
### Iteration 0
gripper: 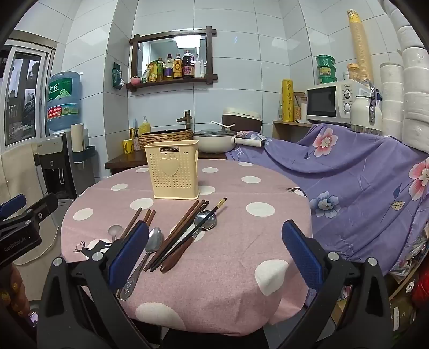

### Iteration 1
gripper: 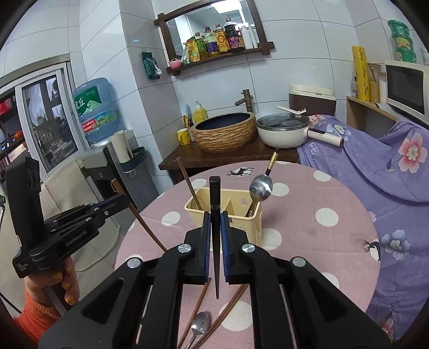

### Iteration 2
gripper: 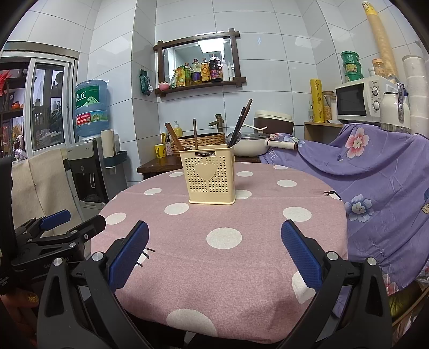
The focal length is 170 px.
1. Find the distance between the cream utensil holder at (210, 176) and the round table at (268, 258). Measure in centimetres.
Best guess: 25.3 cm.
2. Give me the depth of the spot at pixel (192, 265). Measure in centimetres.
It's 24.5 cm away.
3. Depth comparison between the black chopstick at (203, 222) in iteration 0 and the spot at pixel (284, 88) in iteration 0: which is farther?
I'd go with the spot at pixel (284, 88) in iteration 0.
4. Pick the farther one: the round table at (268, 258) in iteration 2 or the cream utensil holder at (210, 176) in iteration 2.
The cream utensil holder.
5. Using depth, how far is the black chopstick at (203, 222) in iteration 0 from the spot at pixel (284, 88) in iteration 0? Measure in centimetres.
It comes to 127.2 cm.
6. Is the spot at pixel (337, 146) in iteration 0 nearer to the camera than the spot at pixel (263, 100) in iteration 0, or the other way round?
That's the spot at pixel (337, 146) in iteration 0.
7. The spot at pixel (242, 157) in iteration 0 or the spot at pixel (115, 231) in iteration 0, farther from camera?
The spot at pixel (242, 157) in iteration 0.
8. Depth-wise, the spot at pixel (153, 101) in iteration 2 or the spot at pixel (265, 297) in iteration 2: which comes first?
It's the spot at pixel (265, 297) in iteration 2.
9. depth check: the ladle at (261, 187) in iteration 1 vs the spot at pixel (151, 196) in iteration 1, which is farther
The spot at pixel (151, 196) in iteration 1 is the more distant one.
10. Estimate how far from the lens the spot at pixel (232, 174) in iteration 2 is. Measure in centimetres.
Roughly 42.9 cm from the viewpoint.
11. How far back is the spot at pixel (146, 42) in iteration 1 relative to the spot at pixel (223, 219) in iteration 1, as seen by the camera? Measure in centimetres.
Close to 68.9 cm.
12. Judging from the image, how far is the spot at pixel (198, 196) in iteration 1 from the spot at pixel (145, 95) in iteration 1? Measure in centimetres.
It comes to 82.6 cm.
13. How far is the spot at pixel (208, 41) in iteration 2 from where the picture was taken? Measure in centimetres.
Looks like 112.4 cm.
